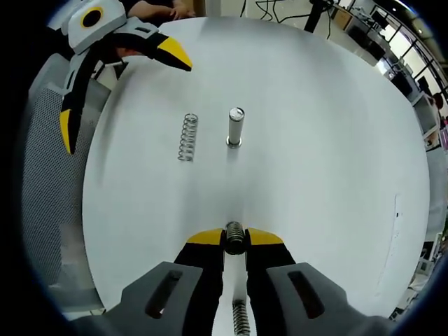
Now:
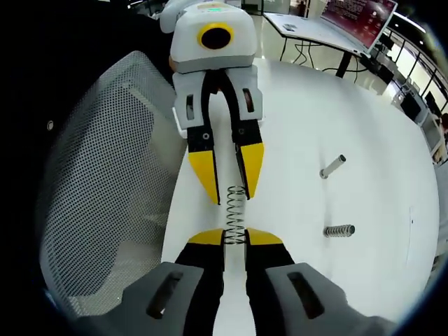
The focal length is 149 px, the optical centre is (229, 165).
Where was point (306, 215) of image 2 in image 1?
[196, 200]
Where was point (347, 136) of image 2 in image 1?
[294, 88]
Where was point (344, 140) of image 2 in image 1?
[285, 92]
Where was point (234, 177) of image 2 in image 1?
[120, 152]
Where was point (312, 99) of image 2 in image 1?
[246, 46]
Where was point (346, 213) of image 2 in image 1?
[274, 203]
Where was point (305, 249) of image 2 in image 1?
hidden
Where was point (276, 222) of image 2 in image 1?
[155, 207]
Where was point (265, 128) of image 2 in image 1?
[164, 89]
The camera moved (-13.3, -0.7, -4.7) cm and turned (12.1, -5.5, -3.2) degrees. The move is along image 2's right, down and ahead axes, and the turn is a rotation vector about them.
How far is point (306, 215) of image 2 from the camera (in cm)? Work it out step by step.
Match in image 1: (196, 200)
Lens distortion: too large to triangulate
Depth by eye ≈ 18.3 cm
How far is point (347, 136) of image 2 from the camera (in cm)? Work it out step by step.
Match in image 1: (294, 88)
Lens distortion: too large to triangulate
Depth by eye ≈ 23.9 cm
